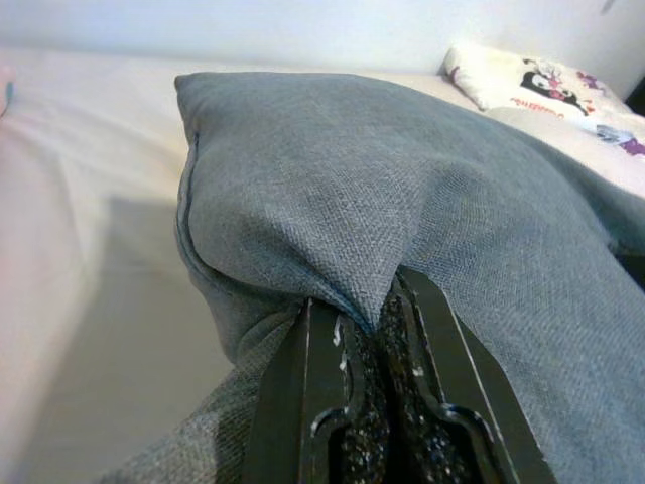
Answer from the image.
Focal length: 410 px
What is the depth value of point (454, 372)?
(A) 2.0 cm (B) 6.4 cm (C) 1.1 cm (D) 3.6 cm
(B)
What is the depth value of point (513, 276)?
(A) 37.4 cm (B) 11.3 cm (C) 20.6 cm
(B)
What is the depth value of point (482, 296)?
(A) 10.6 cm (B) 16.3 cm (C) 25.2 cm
(A)
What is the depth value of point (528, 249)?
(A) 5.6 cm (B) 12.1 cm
(B)
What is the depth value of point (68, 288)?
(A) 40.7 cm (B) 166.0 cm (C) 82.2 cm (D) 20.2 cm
(A)
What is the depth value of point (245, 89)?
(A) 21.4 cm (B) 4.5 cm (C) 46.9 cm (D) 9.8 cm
(A)
